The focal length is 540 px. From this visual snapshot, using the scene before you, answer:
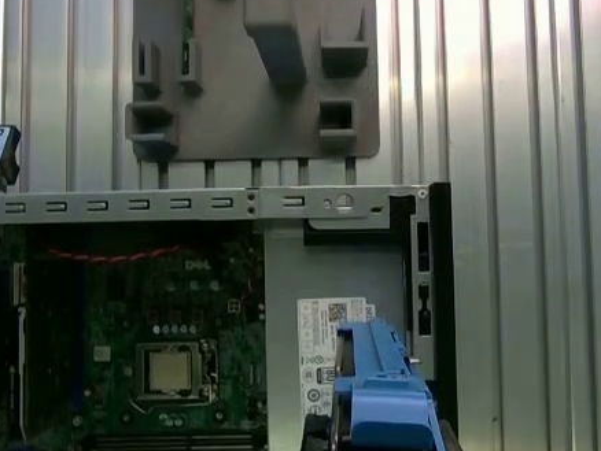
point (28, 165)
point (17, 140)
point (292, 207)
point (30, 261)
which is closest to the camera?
point (292, 207)

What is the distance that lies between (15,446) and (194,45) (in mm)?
350

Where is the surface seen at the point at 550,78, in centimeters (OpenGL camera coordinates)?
(21.5, 12.7, -44.7)

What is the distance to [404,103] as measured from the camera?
0.456 m

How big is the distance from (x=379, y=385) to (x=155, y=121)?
35.9 cm

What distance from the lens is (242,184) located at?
0.461 metres

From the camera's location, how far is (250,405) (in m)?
0.438

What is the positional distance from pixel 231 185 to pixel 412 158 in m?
0.154

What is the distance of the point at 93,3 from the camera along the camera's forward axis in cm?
47.9

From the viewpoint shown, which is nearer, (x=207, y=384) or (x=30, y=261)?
(x=30, y=261)

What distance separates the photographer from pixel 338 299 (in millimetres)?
297

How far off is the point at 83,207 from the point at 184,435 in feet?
0.751

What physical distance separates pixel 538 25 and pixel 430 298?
11.91 inches

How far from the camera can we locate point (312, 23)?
0.455 m

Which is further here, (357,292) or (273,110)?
(273,110)

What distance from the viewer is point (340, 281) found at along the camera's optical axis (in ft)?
0.977

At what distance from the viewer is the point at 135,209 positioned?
11.52 inches

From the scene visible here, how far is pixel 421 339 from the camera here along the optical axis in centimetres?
28.4

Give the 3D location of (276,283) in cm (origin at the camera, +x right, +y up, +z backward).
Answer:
(-1.3, -3.2, -30.1)

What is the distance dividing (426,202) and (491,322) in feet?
0.673

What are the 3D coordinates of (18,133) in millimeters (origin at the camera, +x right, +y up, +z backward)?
(-177, 58, -354)

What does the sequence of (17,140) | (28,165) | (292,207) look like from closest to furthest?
1. (292,207)
2. (17,140)
3. (28,165)

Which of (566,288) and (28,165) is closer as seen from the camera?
(566,288)
